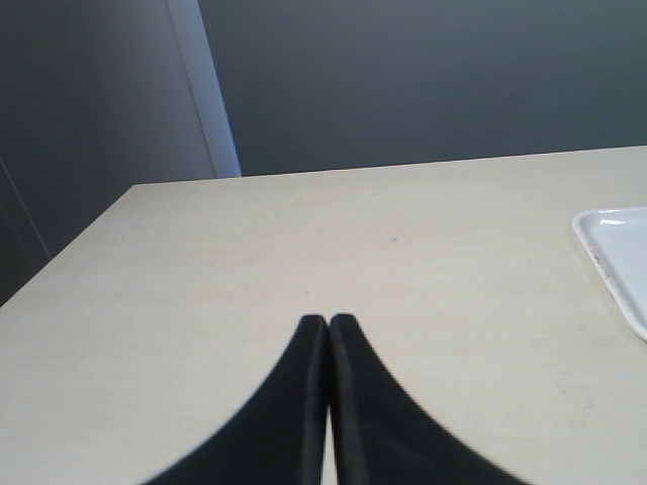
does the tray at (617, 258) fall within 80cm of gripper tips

Yes

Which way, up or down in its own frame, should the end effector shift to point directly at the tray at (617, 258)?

Down

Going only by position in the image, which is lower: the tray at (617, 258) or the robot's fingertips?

The robot's fingertips

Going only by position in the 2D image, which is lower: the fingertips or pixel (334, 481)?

Pixel (334, 481)

